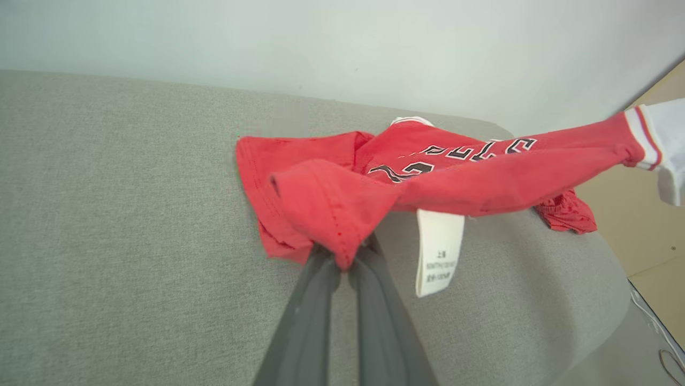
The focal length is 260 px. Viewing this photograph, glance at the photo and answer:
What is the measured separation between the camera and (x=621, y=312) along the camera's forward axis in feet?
1.32

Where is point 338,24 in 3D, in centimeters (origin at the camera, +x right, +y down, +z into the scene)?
(-0.5, -32.0, 51.4)

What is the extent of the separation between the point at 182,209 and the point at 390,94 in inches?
23.33

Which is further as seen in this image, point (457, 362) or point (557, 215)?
point (557, 215)

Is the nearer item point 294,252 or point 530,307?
point 294,252

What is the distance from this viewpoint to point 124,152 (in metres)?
0.26

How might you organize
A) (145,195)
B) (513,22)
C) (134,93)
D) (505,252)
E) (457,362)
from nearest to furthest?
(145,195), (457,362), (134,93), (505,252), (513,22)

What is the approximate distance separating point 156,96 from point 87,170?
146 mm

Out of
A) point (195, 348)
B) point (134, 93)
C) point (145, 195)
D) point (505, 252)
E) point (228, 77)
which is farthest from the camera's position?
point (228, 77)

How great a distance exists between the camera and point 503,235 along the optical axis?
1.298 feet

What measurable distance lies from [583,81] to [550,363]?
103.3 centimetres

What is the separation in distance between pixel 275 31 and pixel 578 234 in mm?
695

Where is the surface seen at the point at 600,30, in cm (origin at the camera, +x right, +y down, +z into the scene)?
(77.3, -46.4, 73.0)

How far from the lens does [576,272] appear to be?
418 mm

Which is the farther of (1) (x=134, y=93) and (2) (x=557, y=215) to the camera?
(2) (x=557, y=215)

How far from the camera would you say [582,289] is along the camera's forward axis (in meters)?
0.40

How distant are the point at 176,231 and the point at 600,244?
0.72 metres

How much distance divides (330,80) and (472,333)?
55.0 cm

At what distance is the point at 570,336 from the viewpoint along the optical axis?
33.9cm

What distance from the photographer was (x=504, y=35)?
646 mm

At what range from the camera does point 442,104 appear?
78.1 cm

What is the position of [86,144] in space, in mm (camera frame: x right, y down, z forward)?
(-257, -42, 254)

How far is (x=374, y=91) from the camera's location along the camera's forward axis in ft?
2.20
